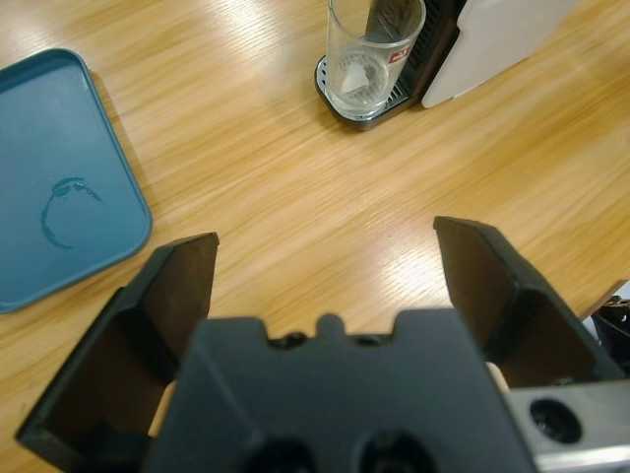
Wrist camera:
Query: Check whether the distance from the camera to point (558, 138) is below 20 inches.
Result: Yes
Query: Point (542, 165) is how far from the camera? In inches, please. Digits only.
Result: 12.7
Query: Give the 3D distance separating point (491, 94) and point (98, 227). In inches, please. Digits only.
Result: 17.2
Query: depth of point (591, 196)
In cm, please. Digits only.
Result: 32.2
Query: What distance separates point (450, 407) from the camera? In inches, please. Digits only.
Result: 1.7
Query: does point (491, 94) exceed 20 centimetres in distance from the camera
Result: Yes
